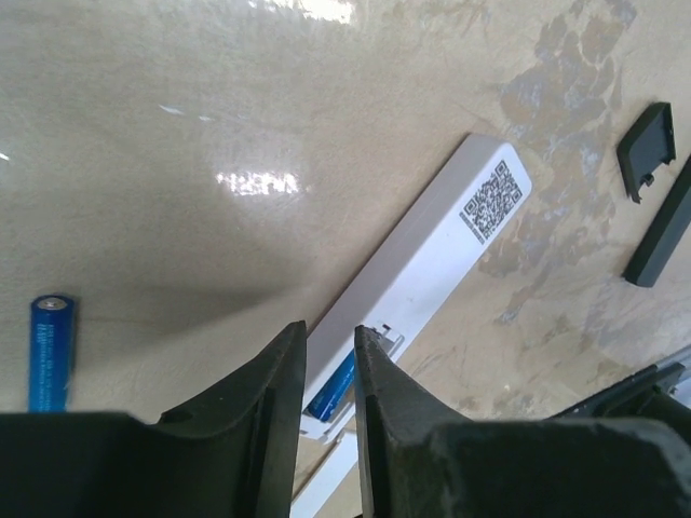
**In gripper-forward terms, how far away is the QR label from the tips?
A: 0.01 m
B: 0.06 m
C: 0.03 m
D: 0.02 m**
B

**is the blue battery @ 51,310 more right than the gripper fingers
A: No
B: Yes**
A

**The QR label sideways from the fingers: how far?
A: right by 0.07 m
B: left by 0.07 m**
A

